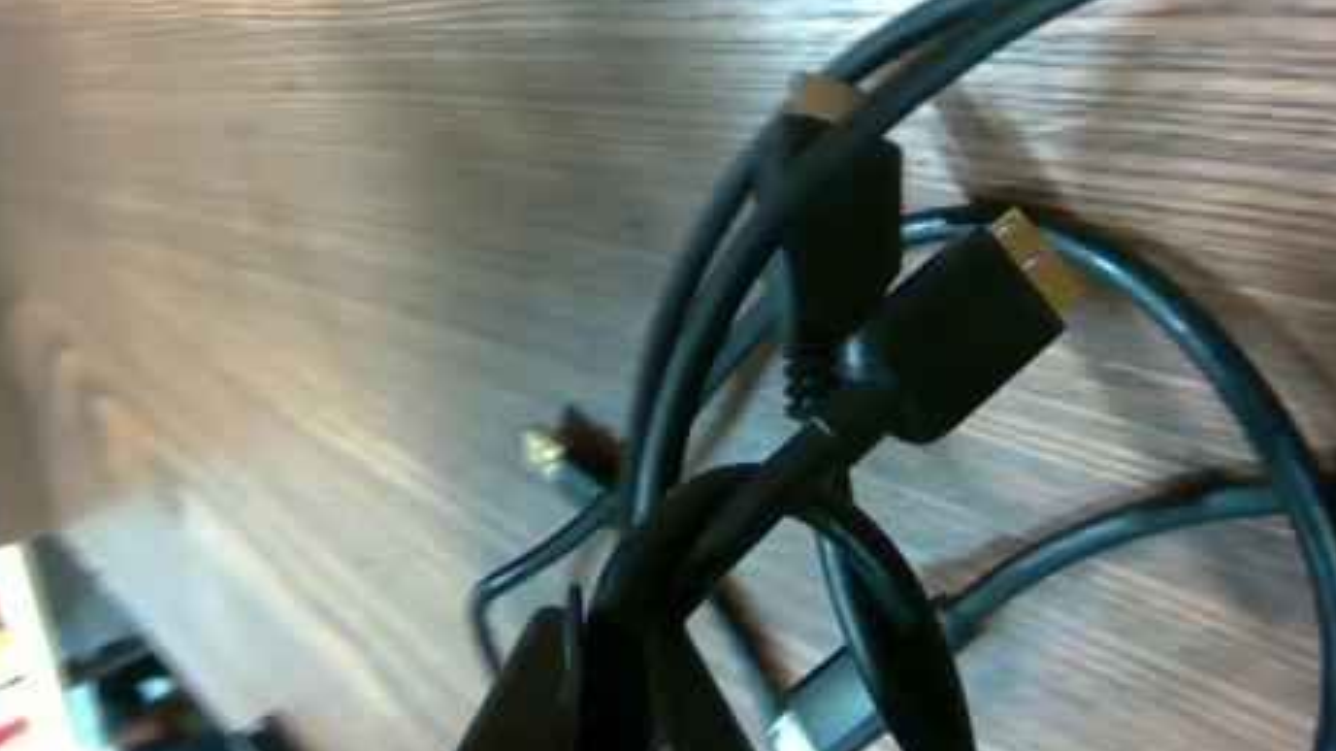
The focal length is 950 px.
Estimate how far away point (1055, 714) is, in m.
0.161
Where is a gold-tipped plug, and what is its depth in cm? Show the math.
Location: (1017, 237)
Edge pixels: (1001, 215), (1073, 303)
Apparent size = sqrt((1073 - 1001)**2 + (303 - 215)**2) = 114 px
Physical size ~ 1.4 cm
Depth = focal length * physical size / apparent size = 950 * 1.4 / 114 = 11.7 cm
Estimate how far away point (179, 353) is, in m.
0.439
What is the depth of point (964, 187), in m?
0.148
